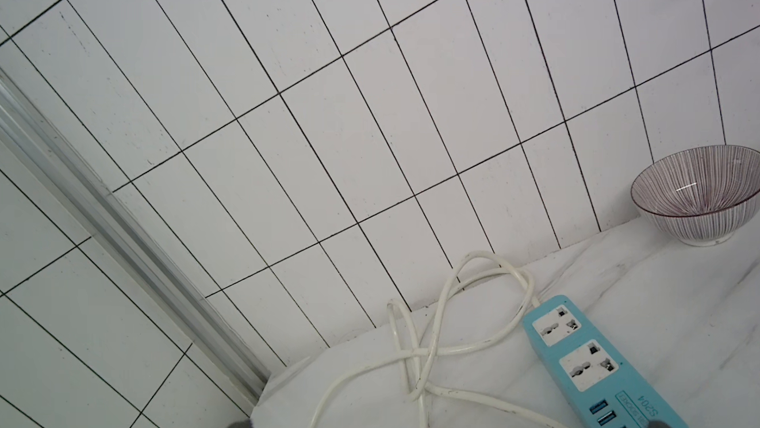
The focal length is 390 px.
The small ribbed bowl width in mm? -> about 111 millimetres
